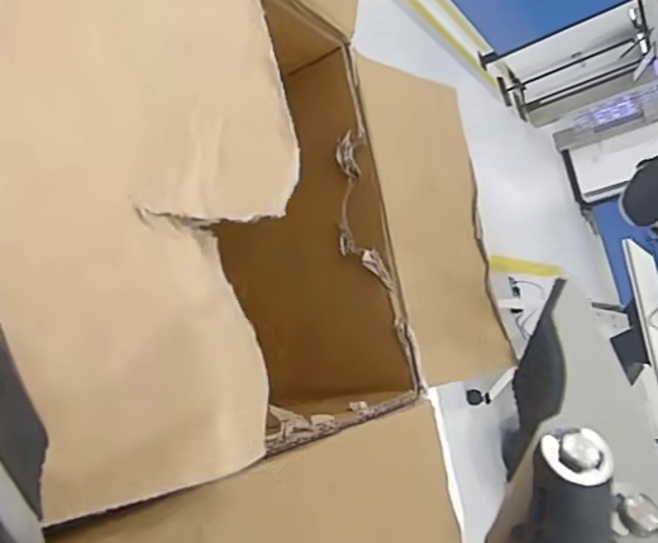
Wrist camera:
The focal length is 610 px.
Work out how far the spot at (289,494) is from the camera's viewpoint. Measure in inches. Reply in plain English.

It's 8.8 in away.

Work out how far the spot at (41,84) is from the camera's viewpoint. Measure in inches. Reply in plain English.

It's 6.3 in away.

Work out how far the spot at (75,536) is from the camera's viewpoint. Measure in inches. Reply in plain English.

It's 5.8 in away.

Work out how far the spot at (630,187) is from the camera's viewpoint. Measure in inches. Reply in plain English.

It's 16.9 in away.

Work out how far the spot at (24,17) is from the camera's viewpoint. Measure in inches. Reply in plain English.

It's 6.3 in away.

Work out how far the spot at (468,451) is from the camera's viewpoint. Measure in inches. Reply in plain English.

It's 96.9 in away.

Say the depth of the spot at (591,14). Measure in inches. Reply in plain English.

Its depth is about 156.4 in.

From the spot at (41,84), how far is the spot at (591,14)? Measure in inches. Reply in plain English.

I'd say 176.6 in.

